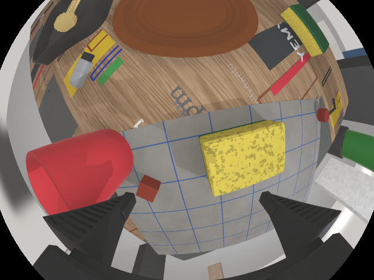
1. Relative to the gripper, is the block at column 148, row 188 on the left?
Yes.
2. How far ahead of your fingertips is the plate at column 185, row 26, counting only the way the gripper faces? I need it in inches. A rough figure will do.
3 inches ahead.
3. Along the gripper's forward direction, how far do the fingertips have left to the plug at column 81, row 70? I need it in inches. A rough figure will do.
2 inches more.
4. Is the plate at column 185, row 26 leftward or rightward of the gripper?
I'd say left.
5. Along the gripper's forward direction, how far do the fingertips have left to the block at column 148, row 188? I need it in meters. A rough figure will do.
That'd be 0.05 meters.
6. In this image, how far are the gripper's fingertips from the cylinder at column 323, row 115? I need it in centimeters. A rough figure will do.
Around 25 centimeters, I'd say.
